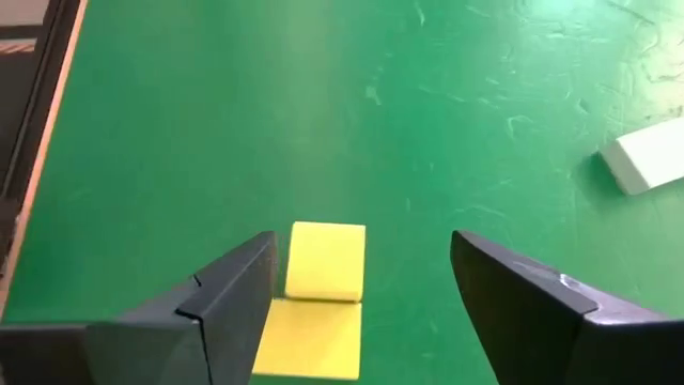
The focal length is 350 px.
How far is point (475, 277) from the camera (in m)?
0.094
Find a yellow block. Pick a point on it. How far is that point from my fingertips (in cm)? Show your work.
Where the fingertips would meet: pixel (373, 249), depth ≈ 10.9 cm
Yellow block: pixel (326, 244), depth ≈ 13.6 cm
Forward = object depth - fingertip depth = 13.6 - 10.9 = 2.7 cm
Right of the fingertips ≈ -1.6 cm
Down from the fingertips ≈ 0.3 cm
Total distance = √(forward² + right² + down²) = √(2.7² + (-1.6)² + 0.3²) = 3.2 cm
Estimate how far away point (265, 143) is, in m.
0.181
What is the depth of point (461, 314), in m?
0.153
